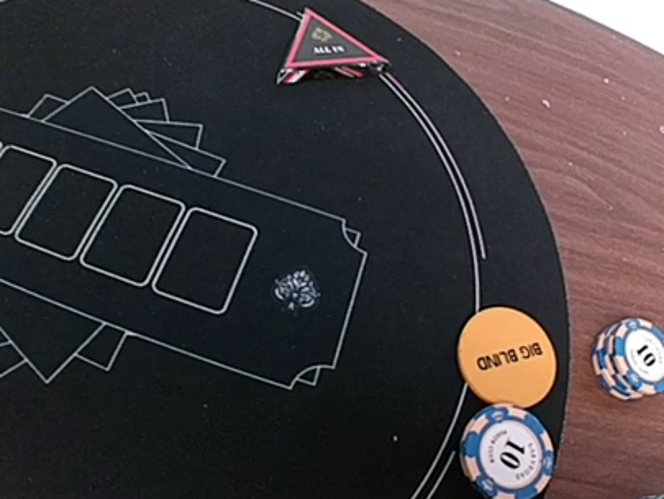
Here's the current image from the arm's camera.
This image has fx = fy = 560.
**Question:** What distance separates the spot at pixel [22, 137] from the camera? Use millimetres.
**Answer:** Maybe 252 millimetres.

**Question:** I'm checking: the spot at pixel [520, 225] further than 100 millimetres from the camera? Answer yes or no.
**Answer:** Yes.

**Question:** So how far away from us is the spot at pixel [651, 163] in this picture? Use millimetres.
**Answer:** Roughly 346 millimetres.

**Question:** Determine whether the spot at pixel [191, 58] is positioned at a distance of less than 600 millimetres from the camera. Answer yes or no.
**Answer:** Yes.

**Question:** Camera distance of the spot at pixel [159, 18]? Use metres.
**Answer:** Roughly 0.317 metres from the viewpoint.

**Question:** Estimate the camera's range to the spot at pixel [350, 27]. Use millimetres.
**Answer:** It's roughly 345 millimetres from the lens.

